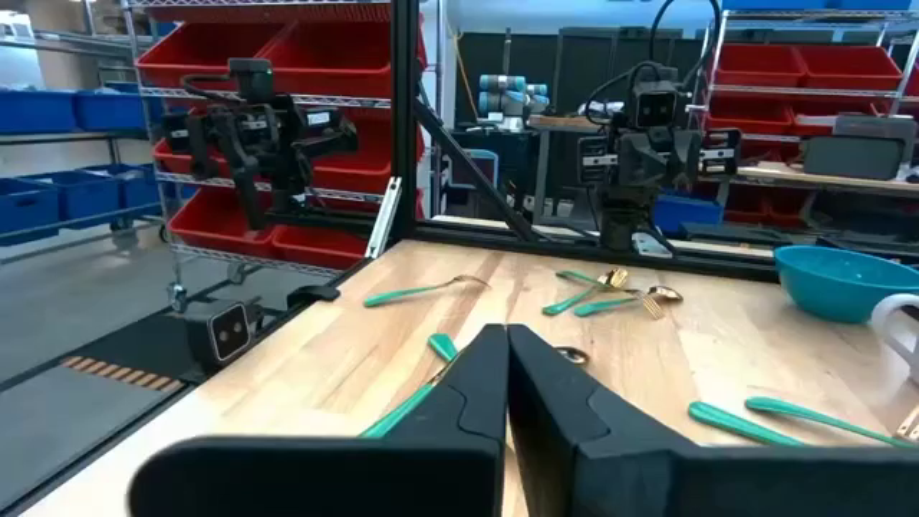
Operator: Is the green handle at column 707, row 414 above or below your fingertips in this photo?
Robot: below
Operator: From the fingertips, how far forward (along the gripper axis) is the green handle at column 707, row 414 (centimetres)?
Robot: 21.0 cm
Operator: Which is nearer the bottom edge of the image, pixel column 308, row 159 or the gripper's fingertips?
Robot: the gripper's fingertips
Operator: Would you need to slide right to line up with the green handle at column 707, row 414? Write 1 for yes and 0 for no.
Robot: 1
